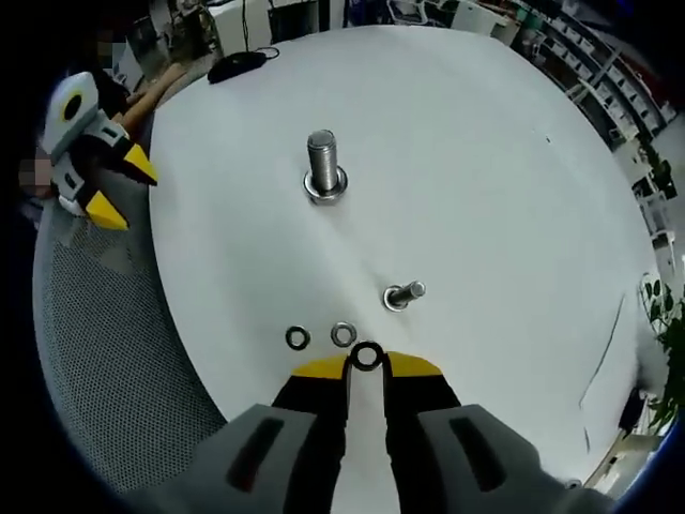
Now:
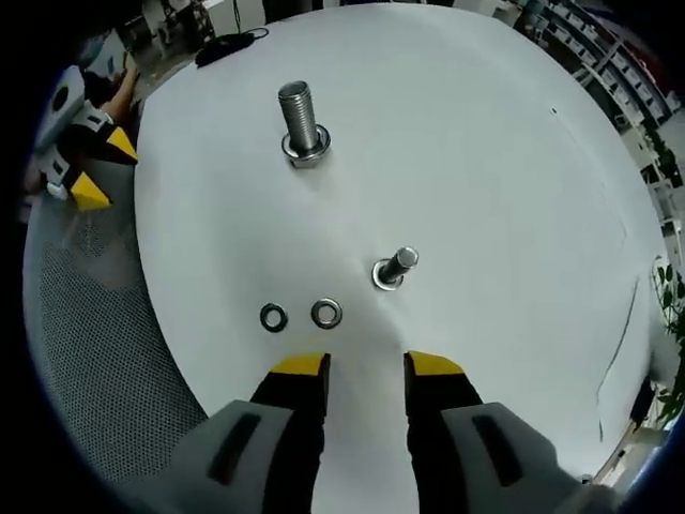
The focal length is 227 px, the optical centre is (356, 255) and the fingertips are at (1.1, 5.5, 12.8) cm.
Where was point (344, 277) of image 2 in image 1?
[359, 302]
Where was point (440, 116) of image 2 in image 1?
[443, 151]
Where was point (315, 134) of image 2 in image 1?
[335, 176]
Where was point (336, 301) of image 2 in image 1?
[351, 324]
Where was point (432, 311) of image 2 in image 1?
[435, 329]
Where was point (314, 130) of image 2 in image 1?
[335, 173]
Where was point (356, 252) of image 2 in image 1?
[370, 280]
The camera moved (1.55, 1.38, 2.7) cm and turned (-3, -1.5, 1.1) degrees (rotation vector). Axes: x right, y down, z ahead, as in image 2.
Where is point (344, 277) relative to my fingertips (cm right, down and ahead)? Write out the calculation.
Same point in image 1: (359, 302)
Lens distortion: small
Corrected for the turn = (359, 302) rotated by (3, 1.5, -1.1) degrees = (366, 290)
Disparity in x = 366 - 344 = 22 px
Pixels from centre = 366 - 356 = 10 px
Depth = (focal length · move right - pixels from centre · move ahead) / disparity = (227 · 1.55 - 10 · 2.7) / 22 = (351.85 - 27) / 22 = 324.85 / 22 = 14.8 cm
Right of the camera = (x - centre x) · depth / focal length = (344 - 356) · 14.8 / 227 = -0.8 cm
Down from the camera = (y - centre y) · depth / focal length = (277 - 255) · 14.8 / 227 = 1.4 cm
From the fingertips = (right, down, depth) - fingertips = (-0.8, 1.4, 14.8) - (1.1, 5.5, 12.8) = (-1.9, -4.1, 2.0) cm
Between the fingers? no
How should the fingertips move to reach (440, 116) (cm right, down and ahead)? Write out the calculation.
Same point in image 1: (443, 151)
Lens distortion: too large to triangulate
Depth ≈ 18.2 cm
Right of the camera ≈ 8.3 cm
Down from the camera ≈ -13.8 cm
From the fingertips = (right, down, depth) - fingertips = (8.3, -13.8, 18.2) - (1.1, 5.5, 12.8) = (7.2, -19.3, 5.4) cm
Between the fingers? no
